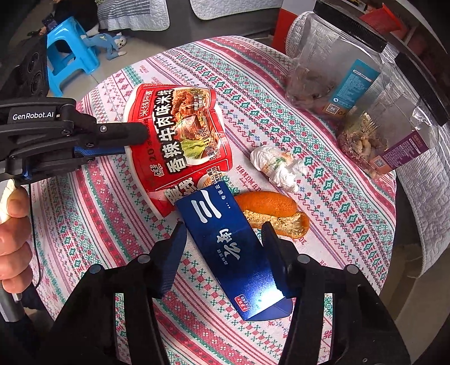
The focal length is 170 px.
1. After a quarter turn counterclockwise, is the crumpled white tissue above or below the cup?
above
2. A vertical partition drawn in the image halfway between the cup and the crumpled white tissue splits the picture in two. Which part holds the cup: left or right?
left
